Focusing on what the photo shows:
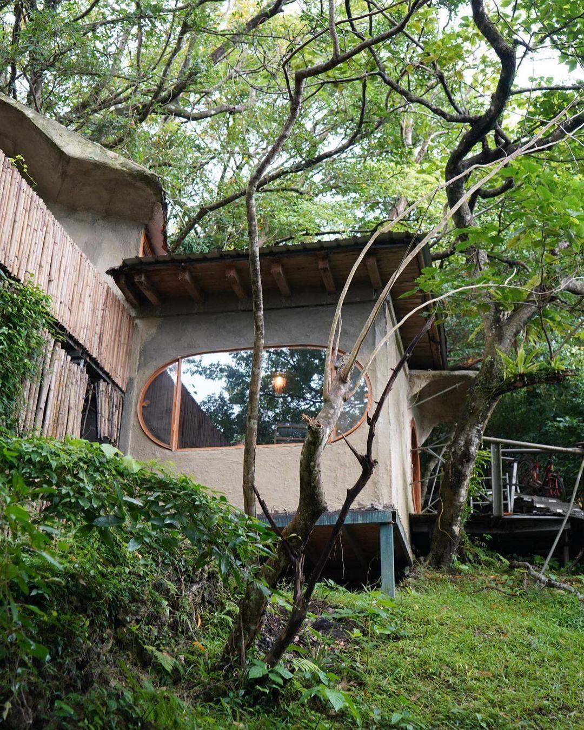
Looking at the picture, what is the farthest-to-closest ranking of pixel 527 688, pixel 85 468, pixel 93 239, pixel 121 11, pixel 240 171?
pixel 240 171 → pixel 121 11 → pixel 93 239 → pixel 527 688 → pixel 85 468

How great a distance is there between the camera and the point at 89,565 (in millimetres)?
5270

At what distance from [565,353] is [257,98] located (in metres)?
8.57

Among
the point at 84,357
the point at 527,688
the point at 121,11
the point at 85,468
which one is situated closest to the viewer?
the point at 85,468

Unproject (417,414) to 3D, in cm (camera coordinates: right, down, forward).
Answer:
(224, 88, 1323)

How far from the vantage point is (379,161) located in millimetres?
16562

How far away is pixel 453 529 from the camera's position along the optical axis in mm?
10148

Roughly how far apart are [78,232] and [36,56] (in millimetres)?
4411

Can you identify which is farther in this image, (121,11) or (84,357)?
(121,11)

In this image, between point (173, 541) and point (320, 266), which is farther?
point (320, 266)

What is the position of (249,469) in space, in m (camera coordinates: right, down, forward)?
(-0.30, 0.73, 5.22)

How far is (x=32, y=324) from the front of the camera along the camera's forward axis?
7.25 m

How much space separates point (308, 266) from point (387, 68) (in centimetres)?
457

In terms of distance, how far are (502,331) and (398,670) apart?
5.83m

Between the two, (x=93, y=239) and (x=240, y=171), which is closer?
(x=93, y=239)

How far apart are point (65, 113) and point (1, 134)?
480 centimetres

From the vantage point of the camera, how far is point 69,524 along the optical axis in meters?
5.09

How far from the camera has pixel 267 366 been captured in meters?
9.42

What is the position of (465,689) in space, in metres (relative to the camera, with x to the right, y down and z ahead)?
(1.39, 2.60, 5.97)

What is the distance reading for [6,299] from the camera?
22.9 feet

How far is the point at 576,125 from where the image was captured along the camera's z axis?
985cm

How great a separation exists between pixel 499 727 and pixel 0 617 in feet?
12.4

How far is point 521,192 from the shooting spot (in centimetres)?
742
